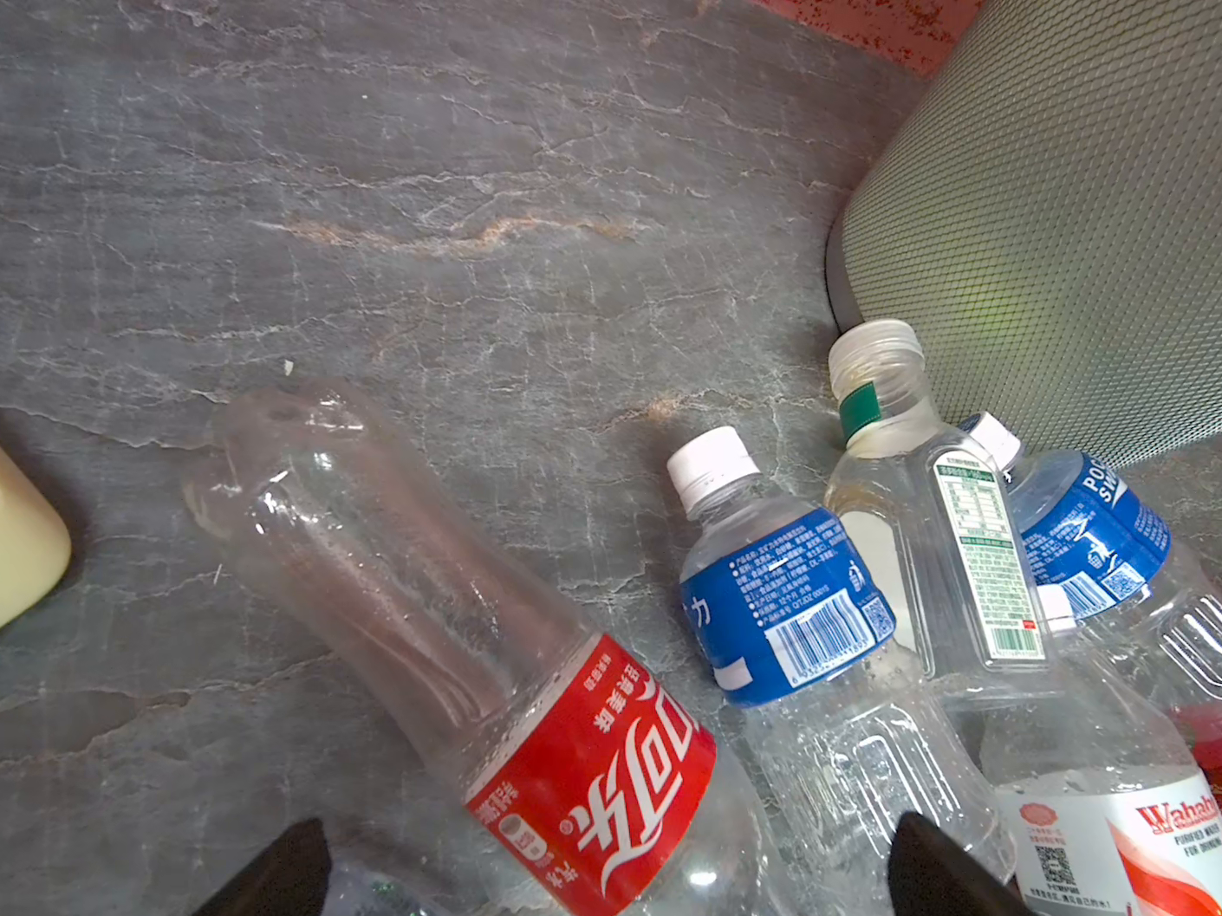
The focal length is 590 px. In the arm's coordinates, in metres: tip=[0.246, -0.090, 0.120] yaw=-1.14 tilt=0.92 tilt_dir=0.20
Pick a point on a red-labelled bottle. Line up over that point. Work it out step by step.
Red-labelled bottle: at (574, 774)
Spot straight below the gripper: (531, 834)
Error right in the picture ≈ 0.009 m
Error up in the picture ≈ 0.012 m
Picture right, in the arm's axes = (cos(yaw), sin(yaw)) = (cos(-1.14), sin(-1.14)) = (0.418, -0.909)
Picture up, in the arm's axes = (-sin(yaw), cos(yaw)) = (0.909, 0.418)
Move = error right × picture right + error up × picture up = 0.009 × (0.418, -0.909) + 0.012 × (0.909, 0.418) = (0.015, -0.003) m
New position = tip + move = (0.246, -0.090) + (0.015, -0.003) = (0.261, -0.093) m
Distance to move = √(0.015² + (-0.003)²) = 0.015 m
Lined up before moving (within 0.02 m)? 0.015 < 0.02, so yes
